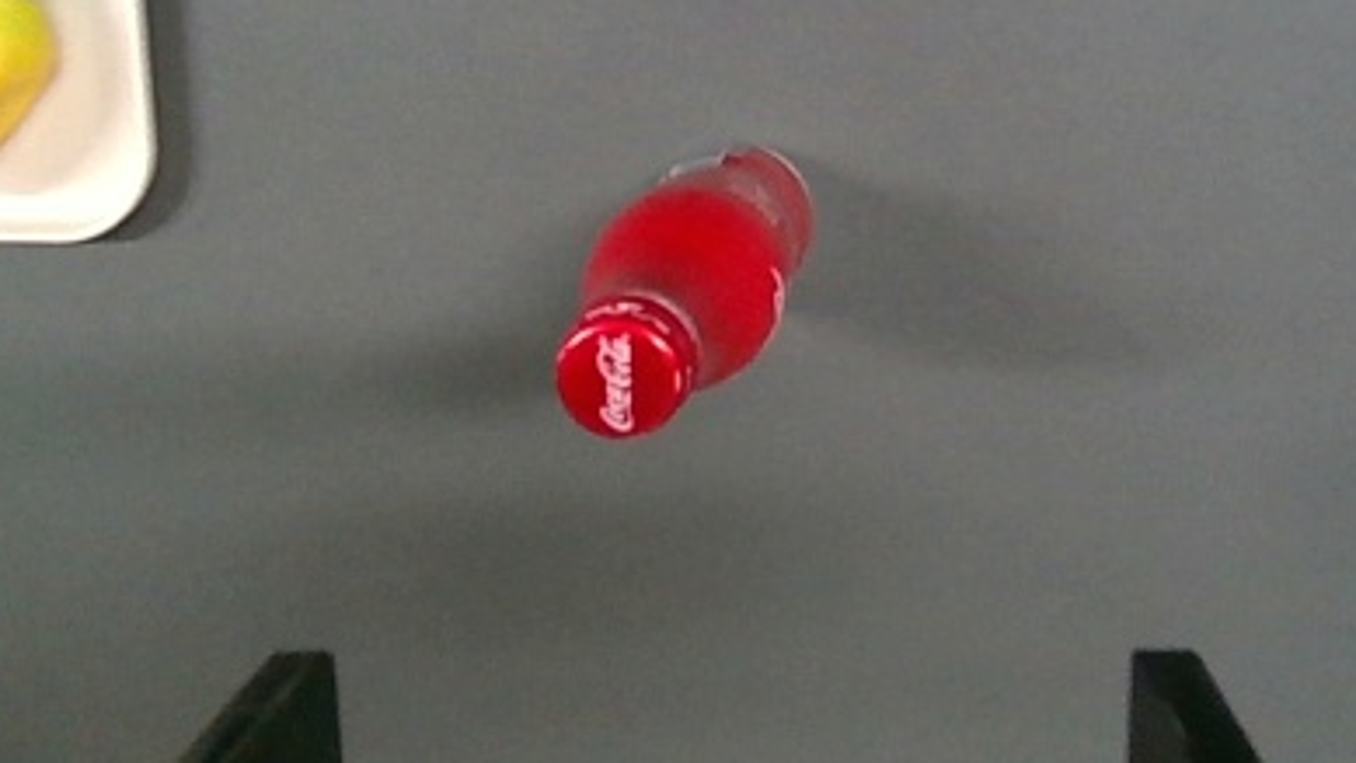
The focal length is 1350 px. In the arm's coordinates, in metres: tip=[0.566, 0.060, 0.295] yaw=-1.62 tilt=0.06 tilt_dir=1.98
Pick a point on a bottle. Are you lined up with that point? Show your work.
Bottle: at (684, 290)
Going straight down, the gripper lands at: (825, 235)
Offset right in the image ≈ -0.026 m
Offset up in the image ≈ 0.014 m, after correcting for the viewing angle (in raw pixels, the point is below the landing spot)
Image right, in the arm's axes = (cos(yaw), sin(yaw)) = (cos(-1.62), sin(-1.62)) = (-0.049, -0.999)
Image up, in the arm's axes = (-sin(yaw), cos(yaw)) = (0.999, -0.049)
Move = offset right × image right + offset up × image up = -0.026 × (-0.049, -0.999) + 0.014 × (0.999, -0.049) = (0.015, 0.025) m
New position = tip + move = (0.566, 0.060) + (0.015, 0.025) = (0.581, 0.085) m
Length of the move = √(0.015² + 0.025²) = 0.029 m
Lined up (within 0.02 m)? 0.029 ≥ 0.02, so no
